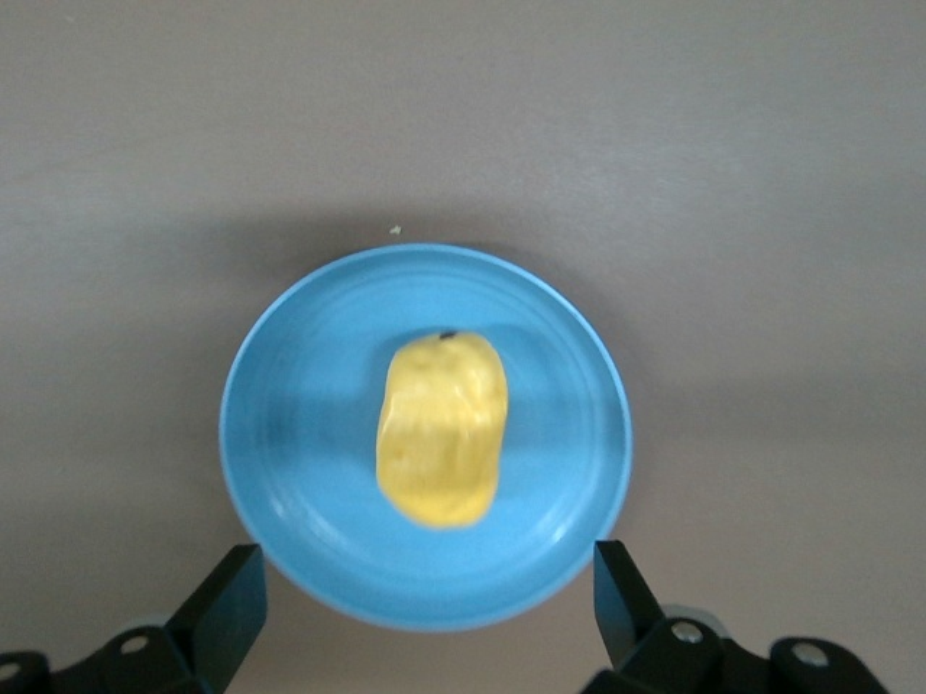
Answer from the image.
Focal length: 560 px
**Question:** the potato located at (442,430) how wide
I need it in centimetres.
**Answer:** 5.4 centimetres

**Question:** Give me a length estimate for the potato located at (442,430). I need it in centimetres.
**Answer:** 8.7 centimetres

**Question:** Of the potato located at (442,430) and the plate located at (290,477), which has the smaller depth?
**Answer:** The potato

